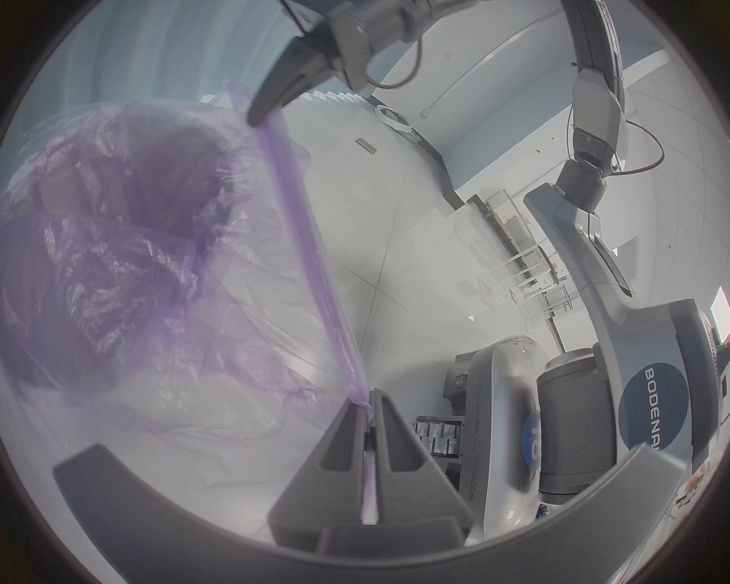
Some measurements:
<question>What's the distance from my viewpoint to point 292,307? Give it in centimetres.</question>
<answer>Roughly 32.1 cm.</answer>
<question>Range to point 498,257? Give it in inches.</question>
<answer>Looks like 65.6 in.</answer>
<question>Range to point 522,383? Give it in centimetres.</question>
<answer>Estimated at 26.2 cm.</answer>
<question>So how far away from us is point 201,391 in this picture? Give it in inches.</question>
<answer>That's 8.0 in.</answer>
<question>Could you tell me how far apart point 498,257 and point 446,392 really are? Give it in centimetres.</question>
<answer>Roughly 175.1 cm.</answer>
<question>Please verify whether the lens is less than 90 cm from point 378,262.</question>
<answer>yes</answer>
